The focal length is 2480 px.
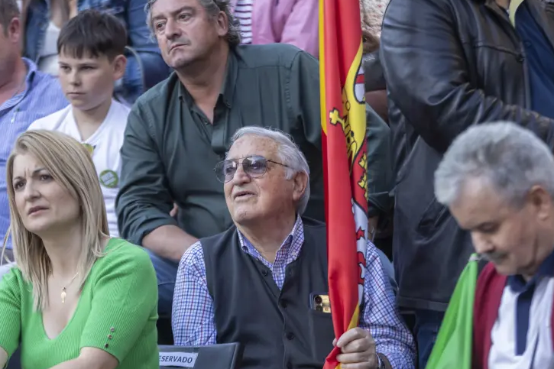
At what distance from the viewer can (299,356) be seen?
8613mm

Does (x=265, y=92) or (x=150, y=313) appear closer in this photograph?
(x=150, y=313)

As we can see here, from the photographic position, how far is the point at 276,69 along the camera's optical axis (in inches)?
411

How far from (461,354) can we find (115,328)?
1345 millimetres

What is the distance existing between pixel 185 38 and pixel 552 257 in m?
4.22

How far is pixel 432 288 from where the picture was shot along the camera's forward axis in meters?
8.37

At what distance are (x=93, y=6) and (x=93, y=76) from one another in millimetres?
828

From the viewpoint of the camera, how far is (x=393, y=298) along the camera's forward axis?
869 cm

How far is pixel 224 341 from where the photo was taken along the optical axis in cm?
890

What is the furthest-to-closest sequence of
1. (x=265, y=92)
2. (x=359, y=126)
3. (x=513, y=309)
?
1. (x=265, y=92)
2. (x=359, y=126)
3. (x=513, y=309)

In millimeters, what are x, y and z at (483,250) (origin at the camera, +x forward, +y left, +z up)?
(6440, -535, -170)

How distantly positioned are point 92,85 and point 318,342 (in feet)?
9.88

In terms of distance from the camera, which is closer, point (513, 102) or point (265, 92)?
point (513, 102)

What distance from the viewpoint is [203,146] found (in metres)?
10.3

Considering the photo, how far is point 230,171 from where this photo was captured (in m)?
9.09

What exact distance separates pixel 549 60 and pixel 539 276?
7.61 feet

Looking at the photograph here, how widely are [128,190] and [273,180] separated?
151 cm

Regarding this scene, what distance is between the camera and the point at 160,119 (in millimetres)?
10469

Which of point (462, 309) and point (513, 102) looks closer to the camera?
point (462, 309)

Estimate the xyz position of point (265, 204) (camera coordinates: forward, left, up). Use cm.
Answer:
(889, 4, -7)

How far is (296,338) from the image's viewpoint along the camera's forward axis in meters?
8.68

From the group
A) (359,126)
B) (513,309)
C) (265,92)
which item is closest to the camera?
(513,309)

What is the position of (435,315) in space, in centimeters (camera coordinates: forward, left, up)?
(851, -54, -45)
